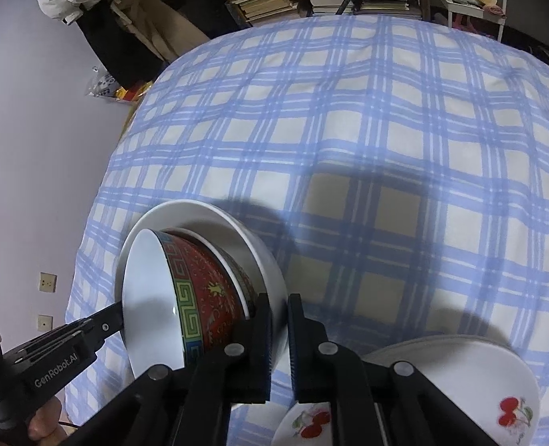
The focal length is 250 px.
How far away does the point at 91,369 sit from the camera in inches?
9.01

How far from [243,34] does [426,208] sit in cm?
35.7

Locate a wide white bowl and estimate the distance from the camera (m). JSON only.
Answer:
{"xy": [203, 217], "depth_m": 0.150}

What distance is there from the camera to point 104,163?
3.061 feet

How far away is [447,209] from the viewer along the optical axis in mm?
136

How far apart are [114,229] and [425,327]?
342mm

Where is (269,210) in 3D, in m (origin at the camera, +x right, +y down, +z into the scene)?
(-0.004, -0.009, 0.180)

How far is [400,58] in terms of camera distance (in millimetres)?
179

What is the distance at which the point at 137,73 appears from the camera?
72.6 cm

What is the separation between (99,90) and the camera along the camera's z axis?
0.709 m

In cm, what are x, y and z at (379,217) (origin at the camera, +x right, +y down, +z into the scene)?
(6.9, -0.4, 15.1)

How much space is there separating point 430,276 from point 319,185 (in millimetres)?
98

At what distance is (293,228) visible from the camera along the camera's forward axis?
0.169m

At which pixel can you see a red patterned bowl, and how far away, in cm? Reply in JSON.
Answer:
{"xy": [211, 292], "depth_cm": 10.7}

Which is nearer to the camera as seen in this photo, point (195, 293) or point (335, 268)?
point (195, 293)

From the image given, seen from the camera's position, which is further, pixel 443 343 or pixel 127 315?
pixel 127 315

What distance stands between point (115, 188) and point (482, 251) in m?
0.419

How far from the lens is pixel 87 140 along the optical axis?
81.8 cm

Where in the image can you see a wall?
(15, 132)

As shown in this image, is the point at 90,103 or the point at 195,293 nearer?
the point at 195,293
